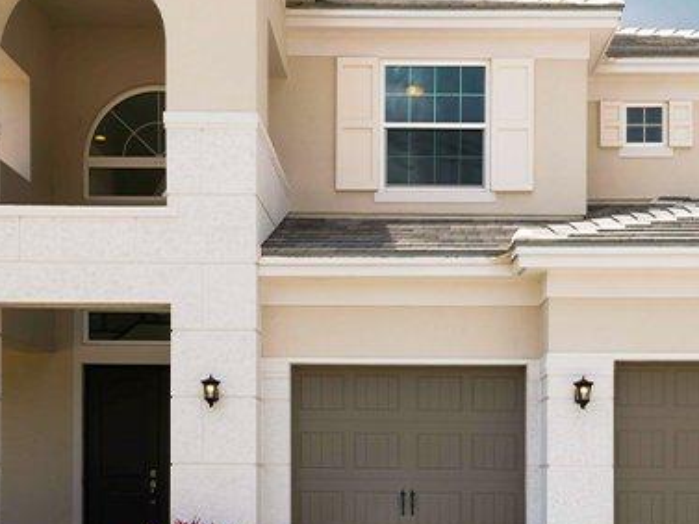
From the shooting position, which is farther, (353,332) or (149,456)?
(149,456)

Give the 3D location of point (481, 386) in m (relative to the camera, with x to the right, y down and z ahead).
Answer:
(1.50, 1.41, 13.67)

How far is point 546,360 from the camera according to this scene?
12911 mm

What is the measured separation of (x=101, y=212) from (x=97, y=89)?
408 cm

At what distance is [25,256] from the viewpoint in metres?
13.1

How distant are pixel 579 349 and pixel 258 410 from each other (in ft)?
11.6

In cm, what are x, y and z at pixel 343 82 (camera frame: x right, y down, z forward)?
(-7, -239, 1601)

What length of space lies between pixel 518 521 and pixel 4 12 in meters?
8.05

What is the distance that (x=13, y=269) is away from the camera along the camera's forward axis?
13122 millimetres

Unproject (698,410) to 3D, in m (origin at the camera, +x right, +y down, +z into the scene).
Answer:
(3.82, 1.62, 13.07)

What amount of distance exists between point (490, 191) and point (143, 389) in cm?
535

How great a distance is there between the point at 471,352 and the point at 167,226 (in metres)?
3.63

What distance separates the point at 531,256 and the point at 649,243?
4.04 feet

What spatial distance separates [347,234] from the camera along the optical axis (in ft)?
46.9

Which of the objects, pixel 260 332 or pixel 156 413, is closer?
pixel 260 332

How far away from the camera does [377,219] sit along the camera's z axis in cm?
1527

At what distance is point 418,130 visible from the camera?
52.3 ft

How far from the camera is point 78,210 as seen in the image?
1310cm

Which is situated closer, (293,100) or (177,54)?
(177,54)

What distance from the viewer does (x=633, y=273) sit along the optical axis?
1267cm

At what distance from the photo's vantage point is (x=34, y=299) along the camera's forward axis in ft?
43.0
